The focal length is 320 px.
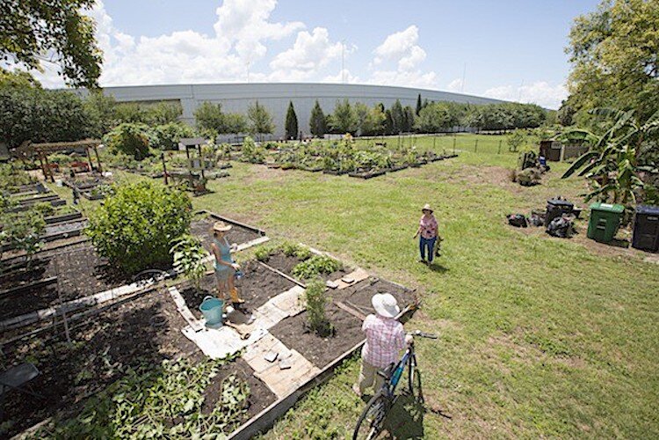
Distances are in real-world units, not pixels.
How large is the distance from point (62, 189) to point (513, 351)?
20.4 meters

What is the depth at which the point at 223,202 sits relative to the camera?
42.7ft

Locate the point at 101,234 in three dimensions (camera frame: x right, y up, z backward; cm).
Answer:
(-475, -30, -661)

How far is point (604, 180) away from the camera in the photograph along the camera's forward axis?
35.2ft

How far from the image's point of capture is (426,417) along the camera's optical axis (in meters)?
3.76

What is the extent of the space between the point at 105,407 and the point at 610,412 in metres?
5.97

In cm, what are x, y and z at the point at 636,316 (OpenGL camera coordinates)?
(544, -170, -562)

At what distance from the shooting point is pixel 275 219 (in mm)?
10648

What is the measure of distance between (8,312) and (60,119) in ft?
106

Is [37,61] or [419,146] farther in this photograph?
[419,146]

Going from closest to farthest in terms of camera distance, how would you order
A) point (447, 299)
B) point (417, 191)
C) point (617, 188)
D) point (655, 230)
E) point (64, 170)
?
point (447, 299) → point (655, 230) → point (617, 188) → point (417, 191) → point (64, 170)

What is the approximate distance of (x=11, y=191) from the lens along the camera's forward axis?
14016mm

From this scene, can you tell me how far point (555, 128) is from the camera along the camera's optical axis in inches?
1405

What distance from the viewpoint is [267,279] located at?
664 cm

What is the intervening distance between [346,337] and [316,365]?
0.74m

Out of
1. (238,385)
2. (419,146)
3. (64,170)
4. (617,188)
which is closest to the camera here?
(238,385)

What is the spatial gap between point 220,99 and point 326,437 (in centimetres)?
5189

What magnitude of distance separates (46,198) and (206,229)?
359 inches

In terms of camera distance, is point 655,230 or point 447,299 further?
point 655,230

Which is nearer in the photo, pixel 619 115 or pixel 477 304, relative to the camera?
pixel 477 304

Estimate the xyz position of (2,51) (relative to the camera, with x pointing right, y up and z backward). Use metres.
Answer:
(-5.93, 3.05, -5.75)

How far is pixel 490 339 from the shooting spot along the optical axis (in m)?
5.06

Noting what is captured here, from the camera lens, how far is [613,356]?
4711mm
